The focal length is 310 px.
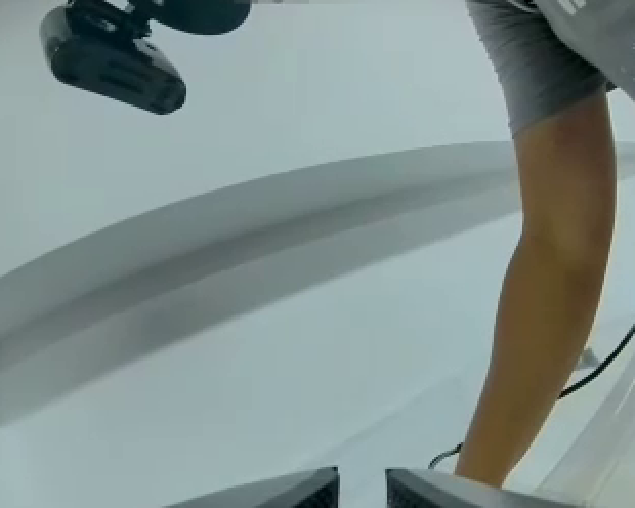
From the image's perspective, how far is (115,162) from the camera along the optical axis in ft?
1.381

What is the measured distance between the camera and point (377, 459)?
17.68 inches

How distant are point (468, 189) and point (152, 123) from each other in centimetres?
74.3

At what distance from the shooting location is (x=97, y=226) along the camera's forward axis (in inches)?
15.12

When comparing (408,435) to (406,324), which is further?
(406,324)

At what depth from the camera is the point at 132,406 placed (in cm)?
42.4

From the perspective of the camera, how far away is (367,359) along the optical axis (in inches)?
20.89

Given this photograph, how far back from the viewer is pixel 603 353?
2.064 ft

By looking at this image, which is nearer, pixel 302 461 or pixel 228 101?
pixel 302 461

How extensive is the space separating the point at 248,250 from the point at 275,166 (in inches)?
6.98

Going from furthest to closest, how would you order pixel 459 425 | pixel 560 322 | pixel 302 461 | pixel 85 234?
pixel 459 425, pixel 302 461, pixel 85 234, pixel 560 322

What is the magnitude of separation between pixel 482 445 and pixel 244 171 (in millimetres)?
462

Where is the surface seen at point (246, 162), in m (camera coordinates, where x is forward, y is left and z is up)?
(0.465, 0.105, 0.136)

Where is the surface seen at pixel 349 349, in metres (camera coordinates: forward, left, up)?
(0.533, -0.055, -0.170)

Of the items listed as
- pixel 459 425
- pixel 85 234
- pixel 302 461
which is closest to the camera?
pixel 85 234

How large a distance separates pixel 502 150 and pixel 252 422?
0.856 meters

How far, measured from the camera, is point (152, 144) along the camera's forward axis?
440mm

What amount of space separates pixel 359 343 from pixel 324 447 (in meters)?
0.195

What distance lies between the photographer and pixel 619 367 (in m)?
0.614

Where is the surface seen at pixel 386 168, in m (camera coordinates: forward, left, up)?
(0.603, -0.131, 0.171)

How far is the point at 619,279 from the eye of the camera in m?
0.811

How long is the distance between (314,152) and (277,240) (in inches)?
7.30

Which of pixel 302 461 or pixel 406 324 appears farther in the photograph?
pixel 406 324
